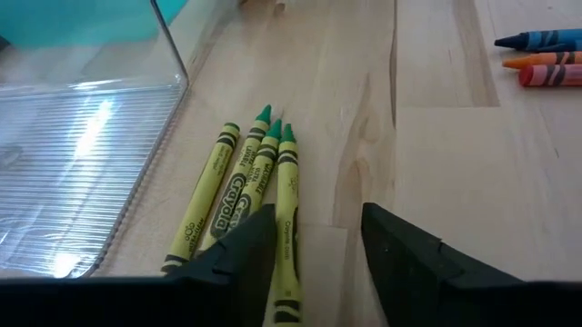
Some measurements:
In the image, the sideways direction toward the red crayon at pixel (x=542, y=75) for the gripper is right.
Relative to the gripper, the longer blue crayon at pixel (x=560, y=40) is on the right.
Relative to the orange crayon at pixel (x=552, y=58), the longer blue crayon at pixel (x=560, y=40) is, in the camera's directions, 9 mm right, 11 mm up and 6 mm forward.
